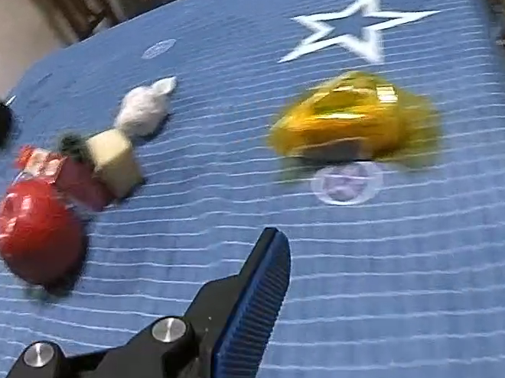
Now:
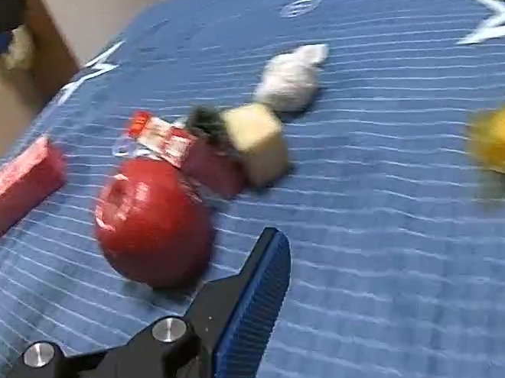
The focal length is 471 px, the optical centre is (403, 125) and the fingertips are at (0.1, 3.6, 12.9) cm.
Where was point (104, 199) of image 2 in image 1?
out of view
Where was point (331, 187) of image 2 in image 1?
[173, 189]
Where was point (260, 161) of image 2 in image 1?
[117, 176]
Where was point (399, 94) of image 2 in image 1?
[228, 109]
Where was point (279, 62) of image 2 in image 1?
[133, 94]
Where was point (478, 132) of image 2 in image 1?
[274, 127]
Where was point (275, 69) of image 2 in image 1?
[130, 101]
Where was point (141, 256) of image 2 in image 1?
[30, 258]
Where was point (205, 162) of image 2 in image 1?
[77, 181]
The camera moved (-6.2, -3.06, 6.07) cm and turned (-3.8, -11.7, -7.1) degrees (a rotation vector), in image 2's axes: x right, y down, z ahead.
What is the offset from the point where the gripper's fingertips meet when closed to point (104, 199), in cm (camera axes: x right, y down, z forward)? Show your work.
Match in image 1: out of view, so can't triangulate
Depth: about 23.9 cm
Right of the camera: about -18.0 cm
Down from the camera: about 4.5 cm
Offset = (right, down, depth) - fingertips = (-18.0, 4.5, 23.9) - (0.1, 3.6, 12.9) = (-18.1, 0.9, 11.0) cm
Is that point where the fingertips would close? no
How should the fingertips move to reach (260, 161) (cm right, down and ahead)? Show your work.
Match in image 1: (117, 176)
Lens distortion: large, but it mostly cancels out here
Without the rotation = (117, 176) rotated by (3.8, 11.7, 7.1) degrees = (234, 115)
Disparity in y = 115 - 161 = -46 px
Pixels from centre = 115 - 125 = -10 px
Depth = (focal length * move down - pixels from centre * move ahead) / disparity = (471 * (-3.06) - (-10) * 6.07) / (-46) = (-1441.26 - (-60.7)) / (-46) = -1380.56 / (-46) = 30.0 cm
Right of the camera: about -9.5 cm
Down from the camera: about 2.4 cm
Offset = (right, down, depth) - fingertips = (-9.5, 2.4, 30.0) - (0.1, 3.6, 12.9) = (-9.6, -1.2, 17.1) cm
Is that point where the fingertips would close? no
